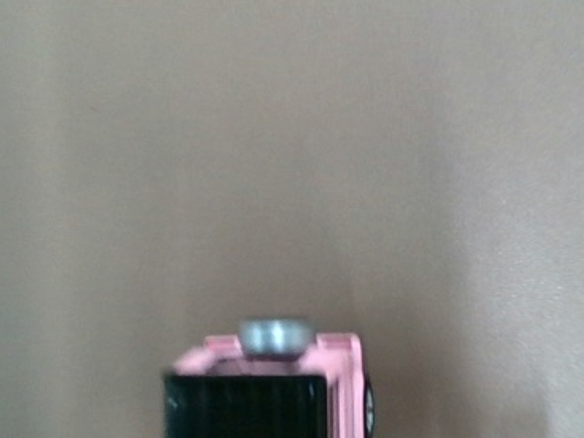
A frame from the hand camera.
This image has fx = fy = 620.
- Depth estimate for the surface at x=107, y=78, please. [cm] Number only.
= 21.7
- Tell me the distance from the viewpoint to the surface at x=416, y=54. [cm] Number only.
= 19.3
- Compute the norm of the vector from the surface at x=416, y=54 to the surface at x=443, y=203. [cm] Number only.
= 4.8
- What's the distance to the surface at x=443, y=203 from the camera position? [cm] Number only.
= 18.5
- At what distance from the camera does the surface at x=137, y=145 appear? [cm] Number only.
= 21.2
